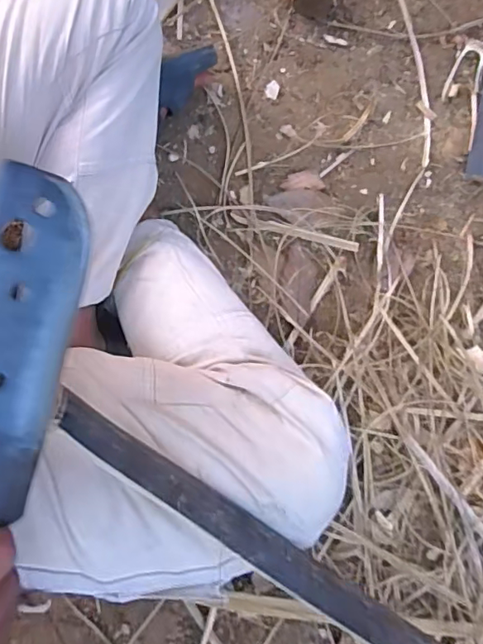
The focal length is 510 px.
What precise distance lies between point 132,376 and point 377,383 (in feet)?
1.013

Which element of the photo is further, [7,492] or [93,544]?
[93,544]

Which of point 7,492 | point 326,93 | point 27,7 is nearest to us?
point 7,492

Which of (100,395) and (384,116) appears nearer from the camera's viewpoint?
(100,395)

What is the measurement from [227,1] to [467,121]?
1.247ft

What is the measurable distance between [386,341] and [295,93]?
34.3cm

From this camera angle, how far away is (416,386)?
65.4 cm

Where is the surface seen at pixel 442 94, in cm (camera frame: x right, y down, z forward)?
(27.8, -32.3, 67.6)

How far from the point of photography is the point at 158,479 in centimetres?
38.2

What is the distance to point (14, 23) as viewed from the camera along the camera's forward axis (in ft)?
1.211

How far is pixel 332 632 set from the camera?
65.6 centimetres

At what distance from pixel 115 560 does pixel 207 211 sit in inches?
14.79

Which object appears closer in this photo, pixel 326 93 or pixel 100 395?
pixel 100 395

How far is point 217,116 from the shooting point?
64.3cm

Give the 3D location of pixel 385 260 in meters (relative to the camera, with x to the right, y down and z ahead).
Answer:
(0.174, -0.090, 0.655)

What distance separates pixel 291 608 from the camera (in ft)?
2.056

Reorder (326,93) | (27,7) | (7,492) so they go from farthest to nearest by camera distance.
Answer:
(326,93), (27,7), (7,492)

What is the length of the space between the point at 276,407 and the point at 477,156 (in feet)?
1.480

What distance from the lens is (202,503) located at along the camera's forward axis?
1.315 ft

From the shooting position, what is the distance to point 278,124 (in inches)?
25.76

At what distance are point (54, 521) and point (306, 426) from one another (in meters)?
0.201

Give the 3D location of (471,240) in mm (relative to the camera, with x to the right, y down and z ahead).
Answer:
(289, -119, 679)

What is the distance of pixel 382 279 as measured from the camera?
0.656m
